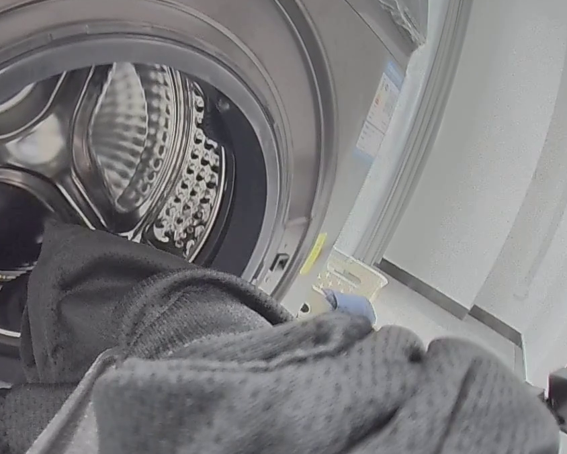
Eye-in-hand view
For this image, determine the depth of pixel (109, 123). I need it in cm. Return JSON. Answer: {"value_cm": 44.9}
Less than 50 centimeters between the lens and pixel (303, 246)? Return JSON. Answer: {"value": true}
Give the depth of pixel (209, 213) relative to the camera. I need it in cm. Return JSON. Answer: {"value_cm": 38.2}
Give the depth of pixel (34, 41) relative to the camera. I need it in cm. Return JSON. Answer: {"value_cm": 11.8}
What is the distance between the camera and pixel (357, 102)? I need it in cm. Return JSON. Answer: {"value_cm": 34.6}
